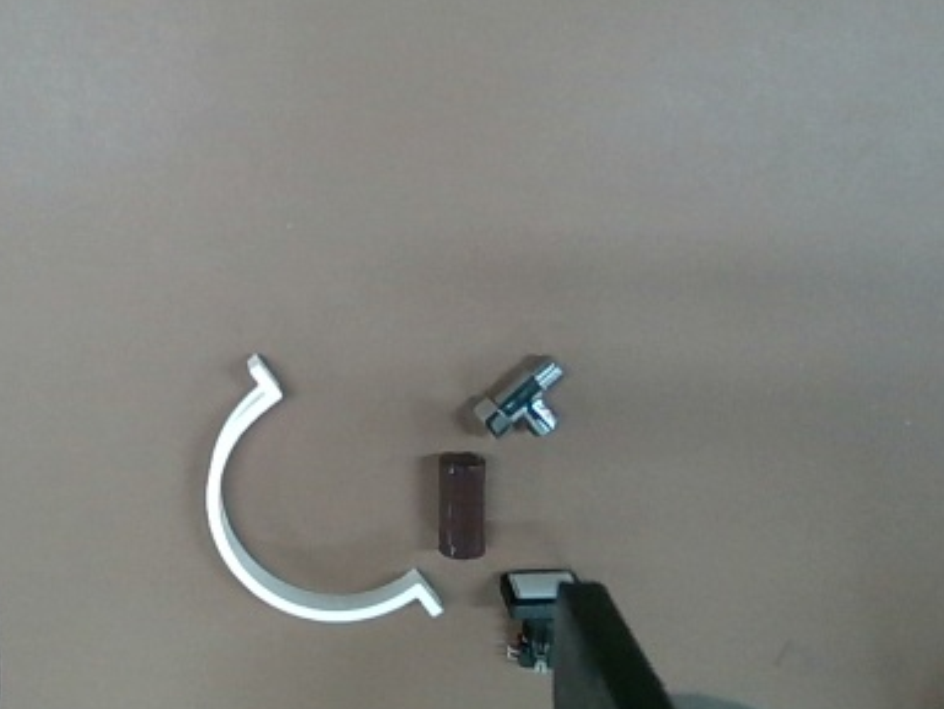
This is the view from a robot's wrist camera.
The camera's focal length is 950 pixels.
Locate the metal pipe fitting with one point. (523, 401)
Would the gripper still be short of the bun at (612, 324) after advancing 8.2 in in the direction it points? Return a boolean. The camera can't see the bun from here.
